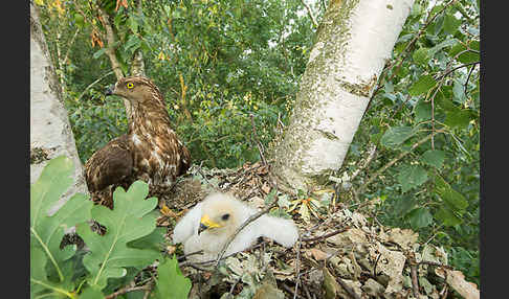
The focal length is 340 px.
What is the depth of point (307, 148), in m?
0.655
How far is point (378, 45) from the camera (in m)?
0.600
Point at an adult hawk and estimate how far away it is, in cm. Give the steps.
Pixel: (138, 146)
Opposite edges: (112, 207), (157, 88)
Size in pixels = √((157 - 112)² + (207 - 88)²) = 127 px
Actual size ≈ 32.7 cm
Depth = focal length · actual size / size in pixels = 340 · 32.7 / 127 = 87.5 cm
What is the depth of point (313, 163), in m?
0.652
